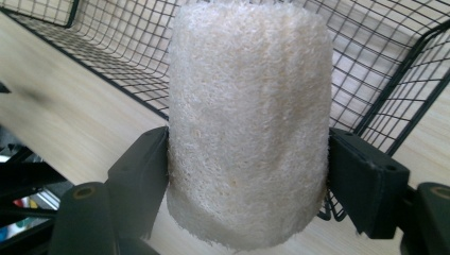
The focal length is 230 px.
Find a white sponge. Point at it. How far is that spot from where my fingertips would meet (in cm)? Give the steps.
Where the fingertips would meet: pixel (242, 140), depth ≈ 11.2 cm
White sponge: pixel (251, 51), depth ≈ 6.4 cm
Ahead = object depth - fingertip depth = 6.4 - 11.2 = -4.8 cm
Right of the fingertips ≈ -0.2 cm
Down from the fingertips ≈ -2.7 cm
Distance = √(ahead² + right² + down²) = √((-4.8)² + (-0.2)² + (-2.7)²) = 5.5 cm
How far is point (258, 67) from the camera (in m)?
0.065
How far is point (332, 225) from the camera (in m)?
0.221
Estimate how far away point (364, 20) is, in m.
0.193
